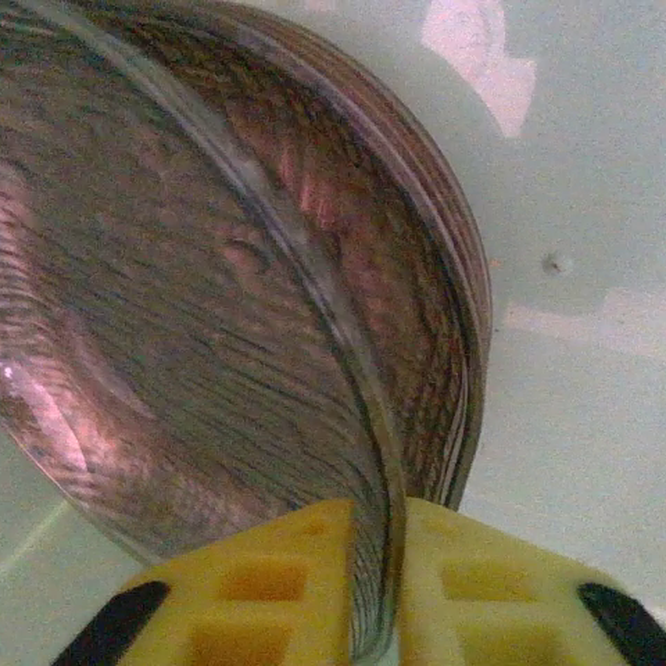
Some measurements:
alignment offset from the gripper axis to the brownish plate at (176, 307): 4.6 cm left and 2.1 cm up
range to the bin at (633, 401) from gripper tips: 7.3 cm
jaw tips to the brownish plate at (176, 307) forward along the approach axis: 4.5 cm
